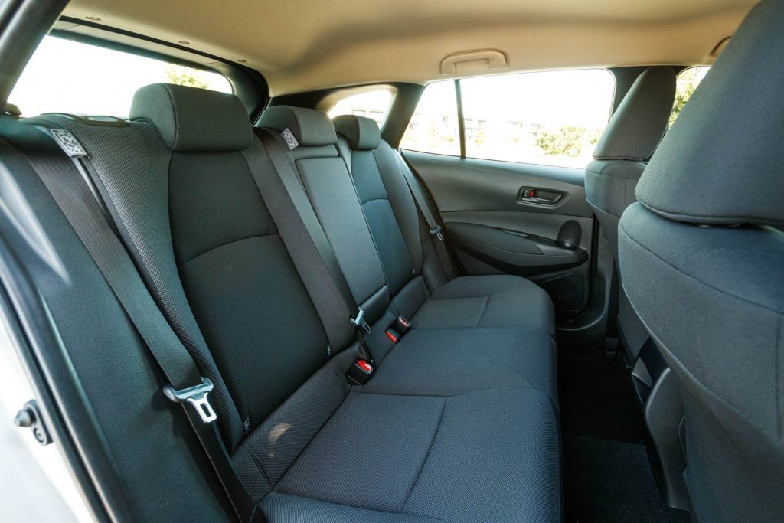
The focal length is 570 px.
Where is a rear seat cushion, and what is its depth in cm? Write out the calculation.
Location: (467, 361)
Opposite edges: (378, 367), (556, 357)
Size in the image = sqrt((556 - 378)^2 + (367 - 357)^2) = 178 px
Physical size ≈ 45.0 cm
Distance from the camera = focal length * physical size / size in the image = 570 * 45.0 / 178 = 144.1 cm
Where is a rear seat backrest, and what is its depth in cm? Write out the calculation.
Location: (209, 243)
Opposite edges: (140, 90), (279, 403)
Size in the image = sqrt((279 - 140)^2 + (403 - 90)^2) = 342 px
Physical size ≈ 68.5 cm
Distance from the camera = focal length * physical size / size in the image = 570 * 68.5 / 342 = 114.2 cm
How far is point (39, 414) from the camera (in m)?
0.809
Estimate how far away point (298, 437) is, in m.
1.198
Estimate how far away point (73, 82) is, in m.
1.370
